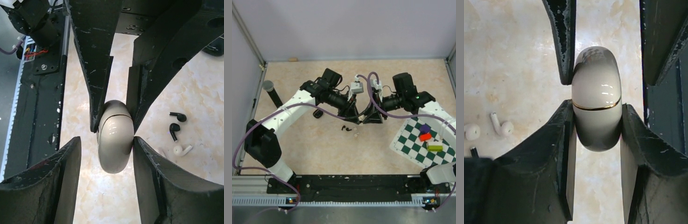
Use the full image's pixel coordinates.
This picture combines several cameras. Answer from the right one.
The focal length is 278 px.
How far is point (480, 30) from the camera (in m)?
0.323
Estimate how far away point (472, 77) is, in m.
0.312
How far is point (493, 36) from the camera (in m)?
0.329
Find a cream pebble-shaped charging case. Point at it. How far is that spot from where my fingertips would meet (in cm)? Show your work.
Where the fingertips would meet: pixel (597, 110), depth ≈ 14.9 cm
Cream pebble-shaped charging case: pixel (597, 94), depth ≈ 11.6 cm
Ahead = object depth - fingertip depth = 11.6 - 14.9 = -3.3 cm
Right of the fingertips ≈ 0.0 cm
Down from the fingertips ≈ -1.1 cm
Straight-line distance = sqrt(ahead^2 + right^2 + down^2) = sqrt((-3.3)^2 + 0.0^2 + (-1.1)^2) = 3.5 cm
